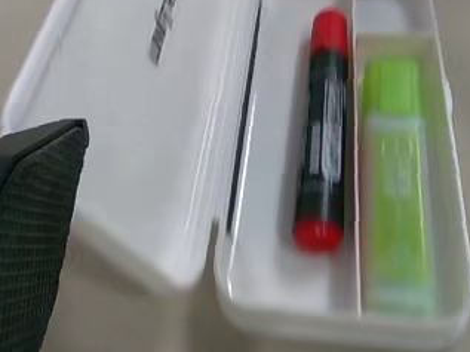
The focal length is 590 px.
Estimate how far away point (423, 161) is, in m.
0.227
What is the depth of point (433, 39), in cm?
26.5
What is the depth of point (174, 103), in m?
0.218
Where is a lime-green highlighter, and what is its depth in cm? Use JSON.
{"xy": [399, 284], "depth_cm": 19.5}
